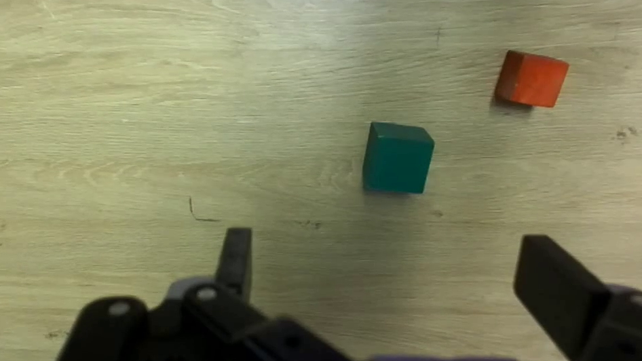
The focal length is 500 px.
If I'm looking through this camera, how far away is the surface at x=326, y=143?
49.2 cm
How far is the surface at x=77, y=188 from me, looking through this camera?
49.9 cm
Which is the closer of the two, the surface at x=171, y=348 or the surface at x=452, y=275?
The surface at x=171, y=348
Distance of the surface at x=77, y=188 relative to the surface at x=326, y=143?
26.1 cm
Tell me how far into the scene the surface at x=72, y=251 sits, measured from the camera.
52.3 cm
